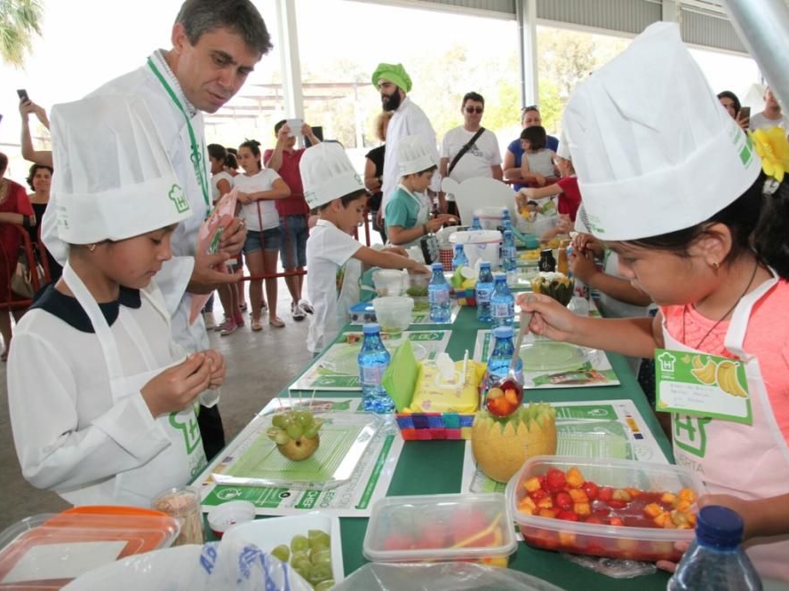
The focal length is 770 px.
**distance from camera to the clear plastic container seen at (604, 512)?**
Looks like 92.4 cm.

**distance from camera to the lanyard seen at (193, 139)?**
Looks like 165.0 cm.

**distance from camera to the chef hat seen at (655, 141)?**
Looks like 93.3 cm.

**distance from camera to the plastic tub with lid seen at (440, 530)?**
Looks like 91.6 cm.

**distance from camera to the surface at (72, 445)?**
Looks like 107.9 cm.

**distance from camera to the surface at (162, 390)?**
Looks like 113.2 cm.

